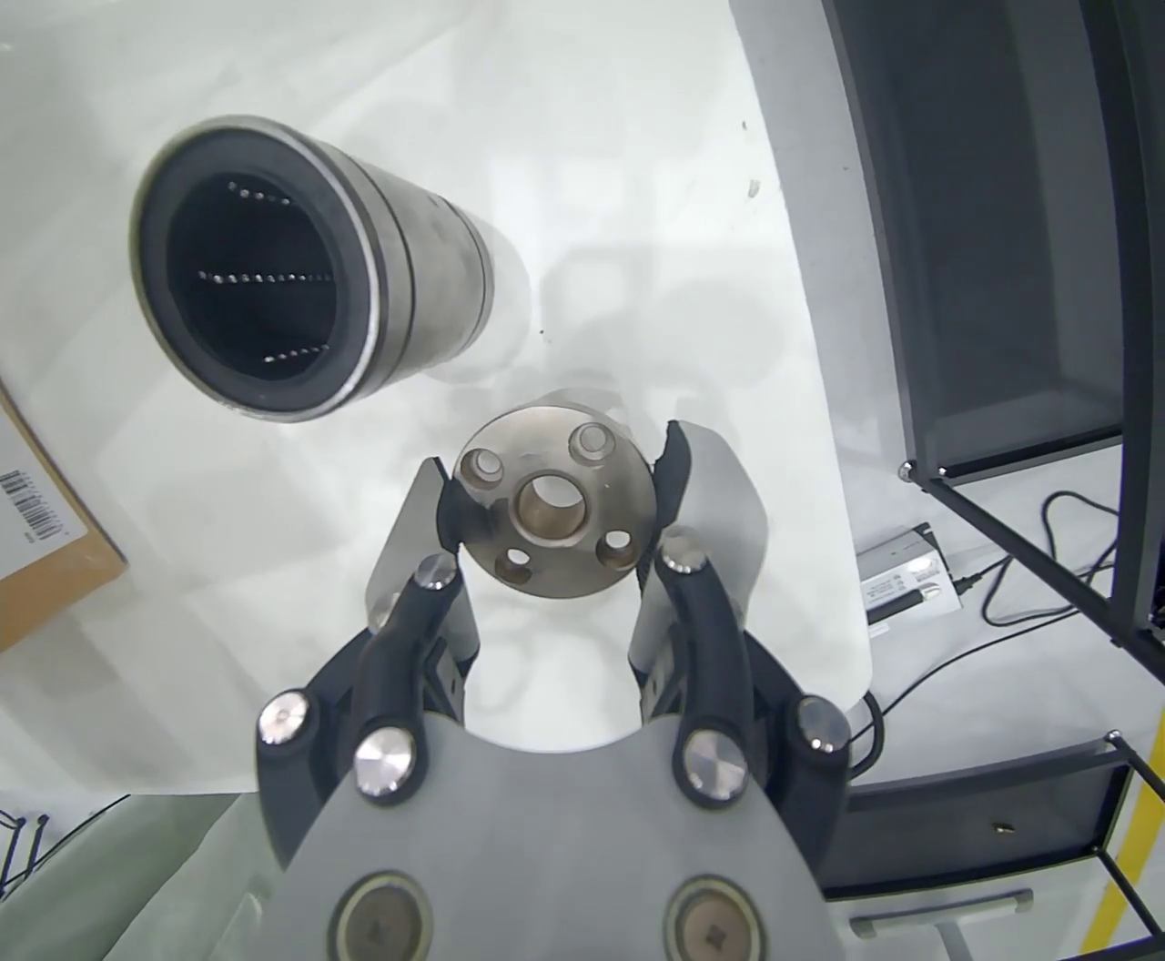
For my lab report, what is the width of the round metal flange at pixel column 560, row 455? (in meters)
0.043 m.
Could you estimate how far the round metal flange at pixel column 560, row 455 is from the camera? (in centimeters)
10.7 cm.
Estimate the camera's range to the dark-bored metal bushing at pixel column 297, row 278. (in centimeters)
10.2 cm.
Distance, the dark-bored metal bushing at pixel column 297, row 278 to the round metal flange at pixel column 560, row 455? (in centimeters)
7.6 cm.
